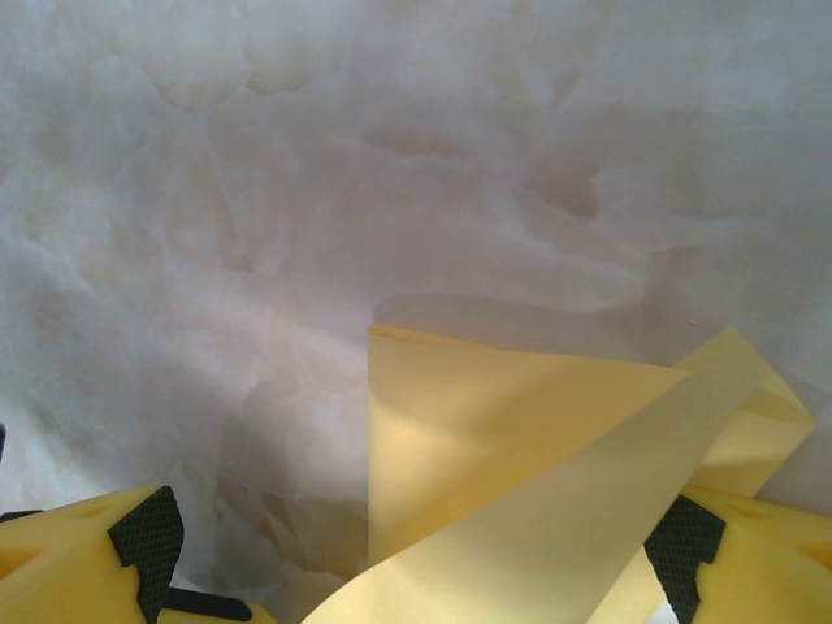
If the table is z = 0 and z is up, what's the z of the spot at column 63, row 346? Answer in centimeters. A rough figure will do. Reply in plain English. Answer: Its height is 0 cm.
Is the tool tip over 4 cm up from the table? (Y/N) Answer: N
